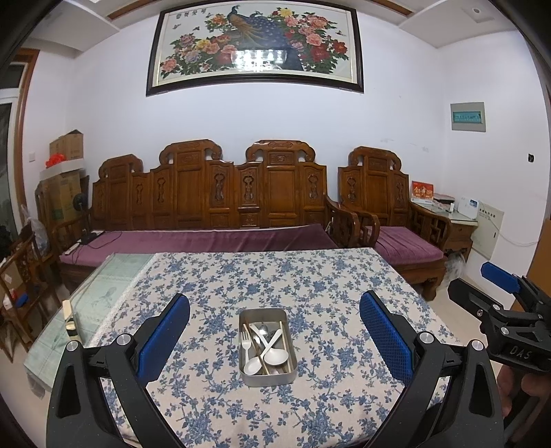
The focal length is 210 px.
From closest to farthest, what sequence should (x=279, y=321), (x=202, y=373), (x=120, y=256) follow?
1. (x=202, y=373)
2. (x=279, y=321)
3. (x=120, y=256)

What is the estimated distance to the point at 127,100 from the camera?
1243 millimetres

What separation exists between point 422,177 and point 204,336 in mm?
2120

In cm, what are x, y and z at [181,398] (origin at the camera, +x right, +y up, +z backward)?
(-19.9, -34.8, -31.8)

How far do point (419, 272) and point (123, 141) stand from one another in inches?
99.78

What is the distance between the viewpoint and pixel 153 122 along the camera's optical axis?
1360mm

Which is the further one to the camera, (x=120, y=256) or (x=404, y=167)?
(x=404, y=167)

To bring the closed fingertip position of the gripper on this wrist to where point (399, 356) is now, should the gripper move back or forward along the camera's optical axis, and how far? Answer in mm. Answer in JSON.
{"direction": "back", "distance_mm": 65}

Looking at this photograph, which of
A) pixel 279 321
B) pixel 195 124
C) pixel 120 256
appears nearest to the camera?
pixel 279 321

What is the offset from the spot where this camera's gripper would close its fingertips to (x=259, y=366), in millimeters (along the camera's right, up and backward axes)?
(-36, -260, -278)

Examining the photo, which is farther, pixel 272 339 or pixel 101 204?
pixel 101 204

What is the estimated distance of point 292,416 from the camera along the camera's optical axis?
0.302 m

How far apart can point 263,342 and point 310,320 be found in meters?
0.164

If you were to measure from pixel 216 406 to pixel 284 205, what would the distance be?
4.600ft

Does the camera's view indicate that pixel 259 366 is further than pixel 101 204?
No

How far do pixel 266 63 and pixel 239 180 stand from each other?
98.6 centimetres

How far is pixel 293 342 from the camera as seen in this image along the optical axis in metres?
0.494

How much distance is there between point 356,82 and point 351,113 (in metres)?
0.307

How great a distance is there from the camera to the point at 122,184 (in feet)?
4.756

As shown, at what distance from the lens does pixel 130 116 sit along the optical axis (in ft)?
4.292

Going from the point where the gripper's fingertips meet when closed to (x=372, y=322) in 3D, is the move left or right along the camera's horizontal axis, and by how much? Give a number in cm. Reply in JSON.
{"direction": "right", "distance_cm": 5.0}

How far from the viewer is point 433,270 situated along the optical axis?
114.9 cm

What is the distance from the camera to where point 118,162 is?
4.620 feet

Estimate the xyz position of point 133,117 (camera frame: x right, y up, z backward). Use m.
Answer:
(-1.219, 1.010, -1.315)

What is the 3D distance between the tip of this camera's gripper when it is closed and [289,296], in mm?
569

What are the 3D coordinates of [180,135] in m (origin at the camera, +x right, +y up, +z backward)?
(-0.750, 0.781, -1.430)

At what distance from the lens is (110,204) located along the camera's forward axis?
1461 mm
